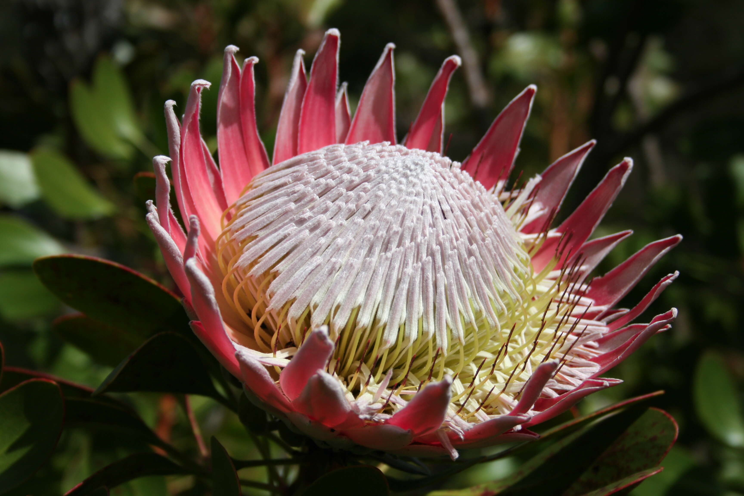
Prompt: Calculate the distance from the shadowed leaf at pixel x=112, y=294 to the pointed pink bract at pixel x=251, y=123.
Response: Roughly 6.6 cm

